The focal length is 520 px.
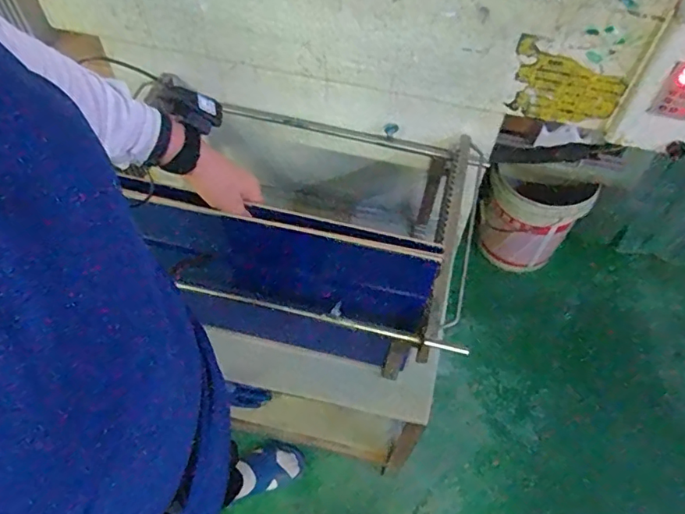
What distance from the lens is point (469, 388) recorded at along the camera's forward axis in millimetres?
1470

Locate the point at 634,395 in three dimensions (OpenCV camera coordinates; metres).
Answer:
(0.825, 0.391, 1.404)

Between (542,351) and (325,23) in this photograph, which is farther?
(542,351)

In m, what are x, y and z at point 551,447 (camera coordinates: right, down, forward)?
(0.576, 0.523, 1.365)

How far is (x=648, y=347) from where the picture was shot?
1.457 m

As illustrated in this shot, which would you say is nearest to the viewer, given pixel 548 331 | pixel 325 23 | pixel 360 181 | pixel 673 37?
pixel 673 37

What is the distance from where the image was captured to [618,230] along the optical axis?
5.180ft

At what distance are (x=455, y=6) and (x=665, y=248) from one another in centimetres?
117.2

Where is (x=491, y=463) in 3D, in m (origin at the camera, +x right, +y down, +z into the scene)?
(0.400, 0.555, 1.336)

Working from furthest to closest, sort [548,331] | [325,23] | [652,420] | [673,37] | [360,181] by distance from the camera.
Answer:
[548,331], [652,420], [360,181], [325,23], [673,37]

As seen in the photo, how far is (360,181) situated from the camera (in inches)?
43.33

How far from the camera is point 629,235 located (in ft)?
5.136

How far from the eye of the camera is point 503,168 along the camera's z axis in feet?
4.795

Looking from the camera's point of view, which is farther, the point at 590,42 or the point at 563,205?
the point at 563,205

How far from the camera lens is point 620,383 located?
142.8cm

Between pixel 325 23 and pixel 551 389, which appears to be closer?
pixel 325 23

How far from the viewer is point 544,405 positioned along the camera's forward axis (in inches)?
56.28

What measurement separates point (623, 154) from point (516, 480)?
93.7cm

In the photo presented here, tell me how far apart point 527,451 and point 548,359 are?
0.947 feet

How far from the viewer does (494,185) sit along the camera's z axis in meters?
1.483

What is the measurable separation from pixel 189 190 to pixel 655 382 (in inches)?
54.80

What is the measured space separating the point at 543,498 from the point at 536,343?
44.5cm

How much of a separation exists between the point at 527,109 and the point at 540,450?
37.32 inches
